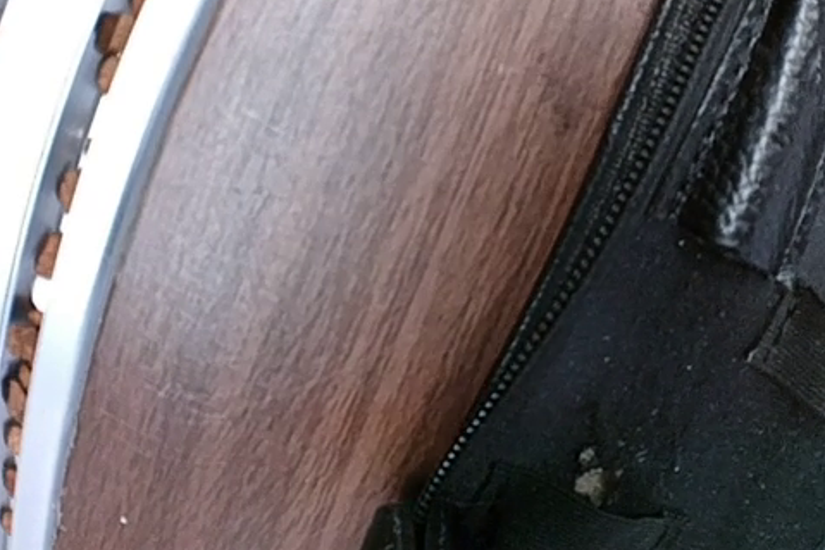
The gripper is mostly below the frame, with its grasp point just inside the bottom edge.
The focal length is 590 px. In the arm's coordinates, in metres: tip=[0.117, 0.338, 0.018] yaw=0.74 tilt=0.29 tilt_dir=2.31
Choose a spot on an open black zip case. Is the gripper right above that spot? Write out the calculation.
Open black zip case: pixel (746, 375)
Spot straight below the gripper: (419, 528)
Gap right in the picture ~ 0.058 m
Gap up in the picture ~ 0.025 m
Picture right, in the arm's axes = (cos(yaw), sin(yaw)) = (cos(0.74), sin(0.74)) = (0.738, 0.674)
Picture up, in the arm's axes = (-sin(yaw), cos(yaw)) = (-0.674, 0.738)
Move = gap right * picture right + gap up * picture up = 0.058 * (0.738, 0.674) + 0.025 * (-0.674, 0.738) = (0.026, 0.058) m
Target = tip + move = (0.117, 0.338) + (0.026, 0.058) = (0.143, 0.396) m
Distance to move = sqrt(0.026**2 + 0.058**2) = 0.064 m
Lined up (within 0.02 m)? 0.064 >= 0.02, so no
